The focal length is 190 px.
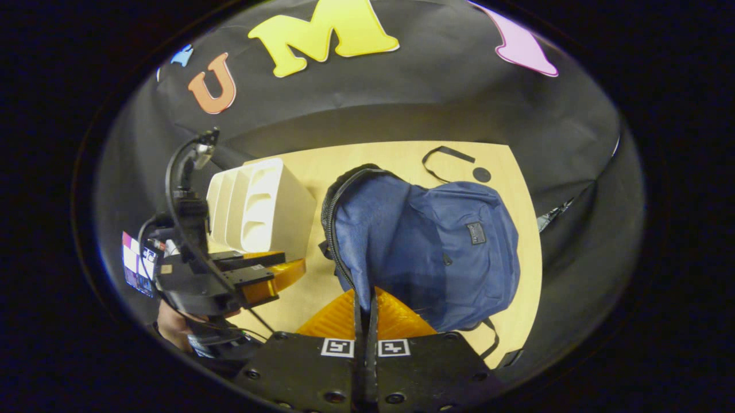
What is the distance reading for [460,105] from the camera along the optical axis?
0.37 metres

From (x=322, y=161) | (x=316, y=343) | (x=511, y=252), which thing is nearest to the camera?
(x=316, y=343)

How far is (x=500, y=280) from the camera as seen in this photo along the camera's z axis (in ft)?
0.87

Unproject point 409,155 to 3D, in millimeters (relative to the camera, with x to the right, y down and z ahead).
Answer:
(124, -194, 535)

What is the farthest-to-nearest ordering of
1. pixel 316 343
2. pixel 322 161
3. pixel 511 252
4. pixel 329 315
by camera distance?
pixel 322 161 > pixel 511 252 > pixel 329 315 > pixel 316 343

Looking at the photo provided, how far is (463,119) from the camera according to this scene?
417 mm

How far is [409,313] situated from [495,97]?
0.54 metres

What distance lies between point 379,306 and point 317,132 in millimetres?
611

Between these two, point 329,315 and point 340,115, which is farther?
point 340,115

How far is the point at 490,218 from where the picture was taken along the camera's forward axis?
0.34 meters

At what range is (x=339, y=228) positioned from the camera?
142mm

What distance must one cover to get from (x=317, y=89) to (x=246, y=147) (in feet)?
1.58

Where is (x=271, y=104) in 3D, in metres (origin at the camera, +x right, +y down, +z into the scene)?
(-0.314, -0.393, 0.445)

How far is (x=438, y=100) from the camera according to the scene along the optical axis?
37.3 cm

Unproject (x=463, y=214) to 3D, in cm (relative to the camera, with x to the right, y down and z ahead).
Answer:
(20.0, 0.9, 35.6)

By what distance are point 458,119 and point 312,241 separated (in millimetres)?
565

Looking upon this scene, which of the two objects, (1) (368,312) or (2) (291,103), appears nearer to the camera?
(1) (368,312)

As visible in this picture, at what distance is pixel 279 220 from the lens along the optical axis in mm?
368

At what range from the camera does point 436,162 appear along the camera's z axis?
50.2cm

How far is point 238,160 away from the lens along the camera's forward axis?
30.01 inches

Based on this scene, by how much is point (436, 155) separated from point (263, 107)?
59.5 centimetres

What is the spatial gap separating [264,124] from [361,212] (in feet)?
2.08
